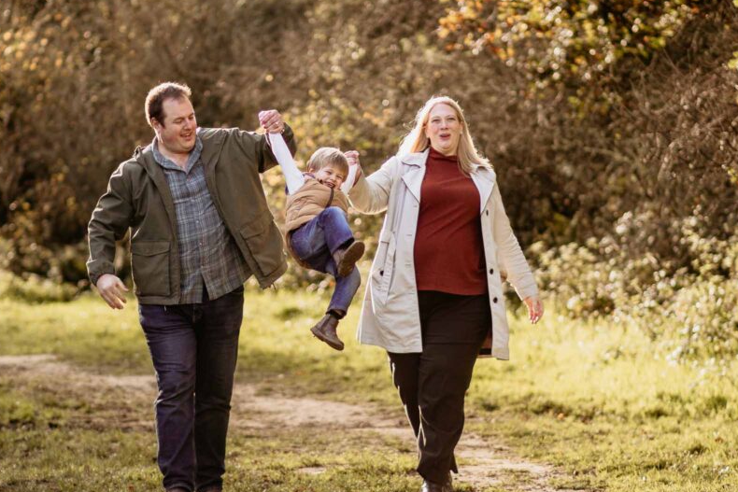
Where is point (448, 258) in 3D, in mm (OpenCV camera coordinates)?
(416, 63, 12345)

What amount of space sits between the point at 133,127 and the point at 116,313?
7431 millimetres

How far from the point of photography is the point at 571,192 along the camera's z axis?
2862cm

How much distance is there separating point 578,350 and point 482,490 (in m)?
9.00

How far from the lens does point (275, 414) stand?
1976 cm

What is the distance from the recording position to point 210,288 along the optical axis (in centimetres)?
1182

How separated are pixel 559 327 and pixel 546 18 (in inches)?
142

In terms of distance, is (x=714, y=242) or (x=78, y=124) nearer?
(x=714, y=242)

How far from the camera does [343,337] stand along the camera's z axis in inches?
1012

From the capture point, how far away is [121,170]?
11.8 metres

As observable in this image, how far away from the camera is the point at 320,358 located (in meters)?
25.2

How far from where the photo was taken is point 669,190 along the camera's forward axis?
2441 centimetres

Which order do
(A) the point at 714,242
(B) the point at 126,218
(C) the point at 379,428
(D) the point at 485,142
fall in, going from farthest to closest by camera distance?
1. (D) the point at 485,142
2. (A) the point at 714,242
3. (C) the point at 379,428
4. (B) the point at 126,218

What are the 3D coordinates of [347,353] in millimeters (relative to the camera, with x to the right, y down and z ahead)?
(-223, 1139, 25109)

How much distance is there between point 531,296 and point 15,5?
33357mm

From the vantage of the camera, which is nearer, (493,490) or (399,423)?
(493,490)

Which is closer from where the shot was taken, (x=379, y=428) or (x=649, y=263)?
(x=379, y=428)

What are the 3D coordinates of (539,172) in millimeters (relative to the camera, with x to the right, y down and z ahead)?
(2105, -911, 29273)

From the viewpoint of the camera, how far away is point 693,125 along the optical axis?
21755 mm

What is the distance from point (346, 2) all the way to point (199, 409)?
26369 millimetres

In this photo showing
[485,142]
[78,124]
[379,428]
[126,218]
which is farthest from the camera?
[78,124]

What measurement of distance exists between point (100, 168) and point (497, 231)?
2888 cm

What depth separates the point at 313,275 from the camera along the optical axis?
109ft
